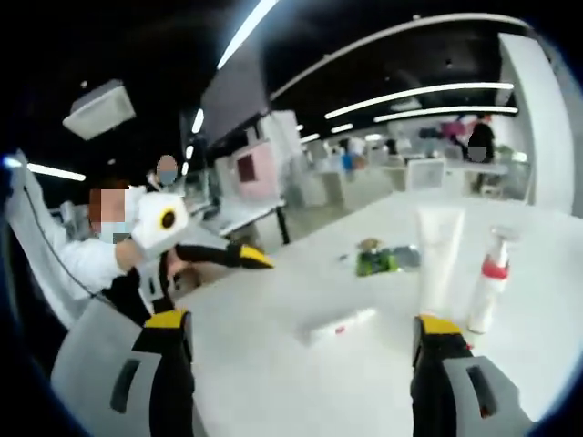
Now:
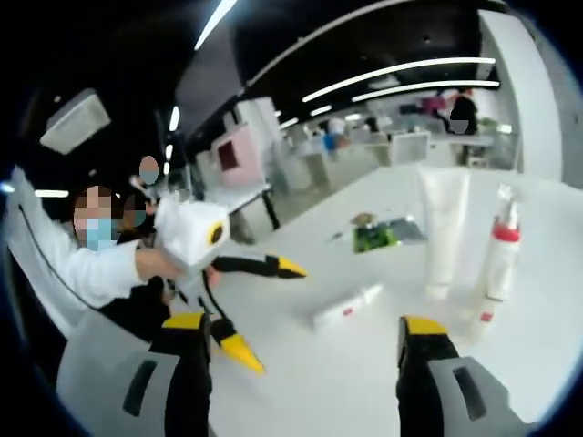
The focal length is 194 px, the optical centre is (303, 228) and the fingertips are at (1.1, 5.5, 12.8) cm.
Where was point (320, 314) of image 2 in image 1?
[314, 330]
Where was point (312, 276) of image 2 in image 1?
[314, 294]
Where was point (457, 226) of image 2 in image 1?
[449, 260]
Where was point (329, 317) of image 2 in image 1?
[322, 333]
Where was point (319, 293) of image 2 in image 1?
[317, 311]
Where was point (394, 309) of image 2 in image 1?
[386, 330]
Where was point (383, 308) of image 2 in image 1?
[375, 329]
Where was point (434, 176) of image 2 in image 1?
[431, 212]
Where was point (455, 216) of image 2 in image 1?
[447, 251]
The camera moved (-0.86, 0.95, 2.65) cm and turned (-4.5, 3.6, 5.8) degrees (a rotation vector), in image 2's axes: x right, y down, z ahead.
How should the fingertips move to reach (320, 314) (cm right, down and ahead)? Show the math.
Match in image 1: (314, 330)
Lens distortion: small
Without the rotation = (314, 330) rotated by (4.5, -3.6, -5.8) degrees = (311, 310)
Shift in x = 311 - 320 = -9 px, too small to triangulate
Depth: about 24.9 cm
Right of the camera: about 2.4 cm
Down from the camera: about 11.9 cm
Offset = (right, down, depth) - fingertips = (2.4, 11.9, 24.9) - (1.1, 5.5, 12.8) = (1.3, 6.4, 12.1) cm
If I closed now, would that point be between the fingertips? no
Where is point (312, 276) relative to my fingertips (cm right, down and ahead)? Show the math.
Match in image 1: (314, 294)
Lens distortion: small
Without the rotation = (314, 294) rotated by (4.5, -3.6, -5.8) degrees = (307, 276)
Shift in x = 307 - 312 = -5 px, too small to triangulate
Depth: about 37.1 cm
Right of the camera: about 1.9 cm
Down from the camera: about 9.4 cm
Offset = (right, down, depth) - fingertips = (1.9, 9.4, 37.1) - (1.1, 5.5, 12.8) = (0.8, 3.9, 24.3) cm
If I closed now, would that point be between the fingertips? no
